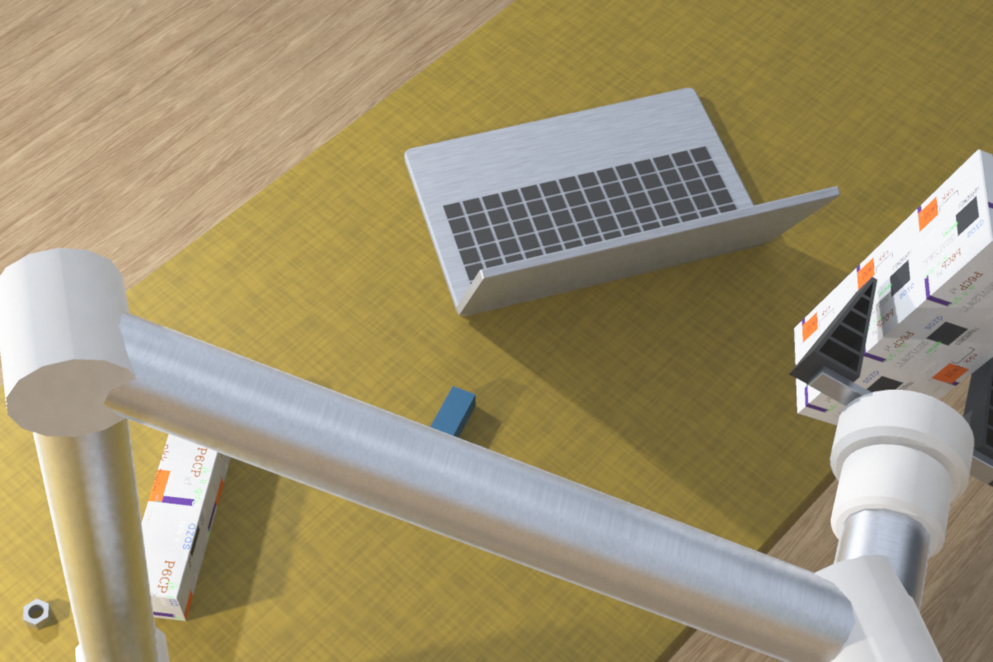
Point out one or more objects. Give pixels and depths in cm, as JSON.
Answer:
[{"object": "laptop", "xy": [589, 201], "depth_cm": 142.3}]

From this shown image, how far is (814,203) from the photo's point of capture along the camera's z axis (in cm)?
122.8

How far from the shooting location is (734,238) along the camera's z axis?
131.5cm

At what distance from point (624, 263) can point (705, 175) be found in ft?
0.632

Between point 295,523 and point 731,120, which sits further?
point 731,120

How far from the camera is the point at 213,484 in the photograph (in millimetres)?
1231

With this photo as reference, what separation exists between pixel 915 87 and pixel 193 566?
85.6 cm

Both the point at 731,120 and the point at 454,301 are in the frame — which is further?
the point at 731,120

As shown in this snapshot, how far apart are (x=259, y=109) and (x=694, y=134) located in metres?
1.130

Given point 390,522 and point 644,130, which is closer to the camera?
point 390,522

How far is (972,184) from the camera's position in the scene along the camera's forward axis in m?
0.878

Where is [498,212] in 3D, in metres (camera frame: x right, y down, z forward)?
(0.002, -0.112, 1.417)

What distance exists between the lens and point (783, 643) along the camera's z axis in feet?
2.518

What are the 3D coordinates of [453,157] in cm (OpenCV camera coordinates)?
(-4.2, -16.7, 145.8)

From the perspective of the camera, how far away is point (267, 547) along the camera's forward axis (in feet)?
4.029

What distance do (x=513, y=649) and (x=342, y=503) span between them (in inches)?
7.54

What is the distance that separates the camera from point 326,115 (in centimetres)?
242.3

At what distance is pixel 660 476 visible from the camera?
4.145 feet
